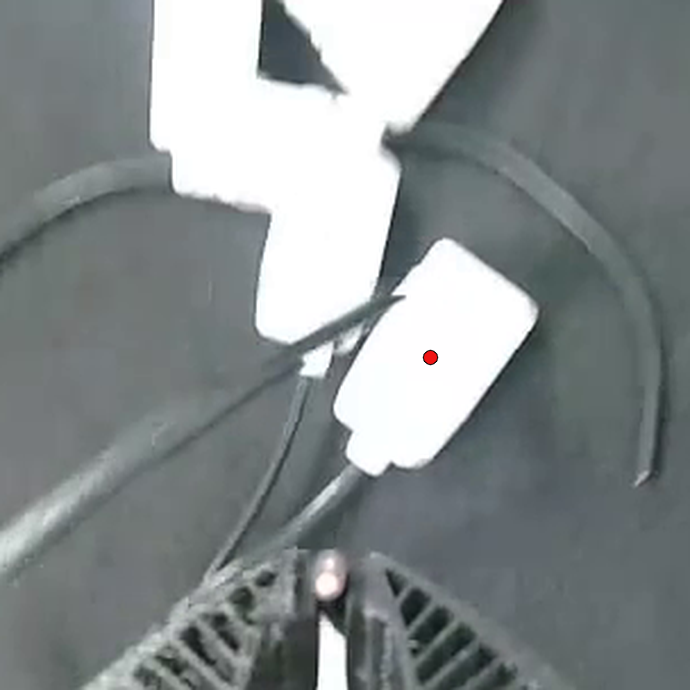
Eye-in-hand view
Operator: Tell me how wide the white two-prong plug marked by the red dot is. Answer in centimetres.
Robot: 3.3
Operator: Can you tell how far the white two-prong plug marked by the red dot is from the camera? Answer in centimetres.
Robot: 25.4
